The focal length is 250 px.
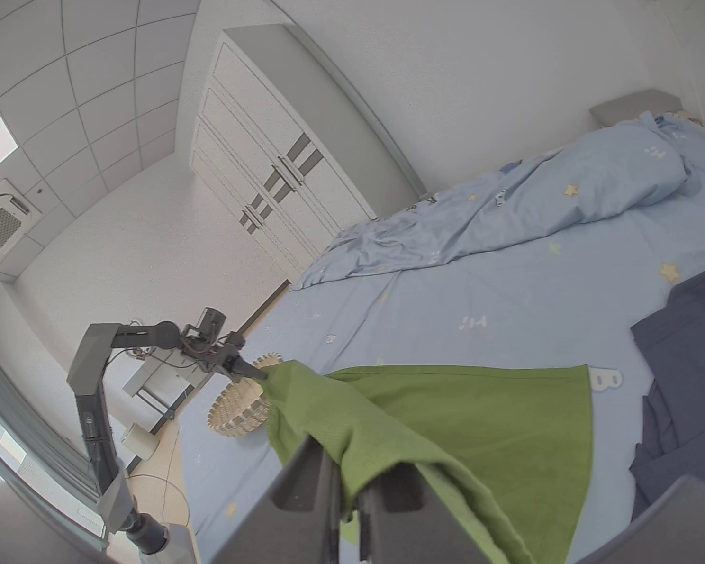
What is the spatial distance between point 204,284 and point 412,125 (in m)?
3.34

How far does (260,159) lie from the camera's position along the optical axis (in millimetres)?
1603

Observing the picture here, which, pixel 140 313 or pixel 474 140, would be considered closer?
pixel 474 140

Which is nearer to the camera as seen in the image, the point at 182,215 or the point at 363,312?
the point at 363,312

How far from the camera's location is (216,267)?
3395mm

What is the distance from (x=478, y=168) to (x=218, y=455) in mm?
1884

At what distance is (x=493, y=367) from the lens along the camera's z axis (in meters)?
0.32

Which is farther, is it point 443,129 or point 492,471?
point 443,129

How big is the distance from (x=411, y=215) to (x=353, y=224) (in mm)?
623

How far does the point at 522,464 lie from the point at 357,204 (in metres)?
1.44

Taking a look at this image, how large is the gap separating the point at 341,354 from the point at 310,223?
1410 mm

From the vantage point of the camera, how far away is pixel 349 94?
1.44 meters

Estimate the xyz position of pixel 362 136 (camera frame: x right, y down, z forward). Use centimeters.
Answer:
(7.4, -96.0, 149.1)

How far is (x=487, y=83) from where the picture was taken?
101.0cm

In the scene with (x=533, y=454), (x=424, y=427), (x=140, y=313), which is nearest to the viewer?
(x=533, y=454)

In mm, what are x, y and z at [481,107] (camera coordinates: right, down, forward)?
(732, -980, 1121)

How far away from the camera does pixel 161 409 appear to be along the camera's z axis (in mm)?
2564

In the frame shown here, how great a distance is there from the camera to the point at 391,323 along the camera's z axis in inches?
22.60

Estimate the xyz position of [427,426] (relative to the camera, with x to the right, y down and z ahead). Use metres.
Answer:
(0.101, 0.191, 0.289)

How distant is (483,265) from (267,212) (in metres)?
1.92

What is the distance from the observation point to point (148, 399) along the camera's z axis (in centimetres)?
244.9

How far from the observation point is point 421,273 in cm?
67.7

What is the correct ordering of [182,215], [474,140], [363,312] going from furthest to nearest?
1. [182,215]
2. [474,140]
3. [363,312]
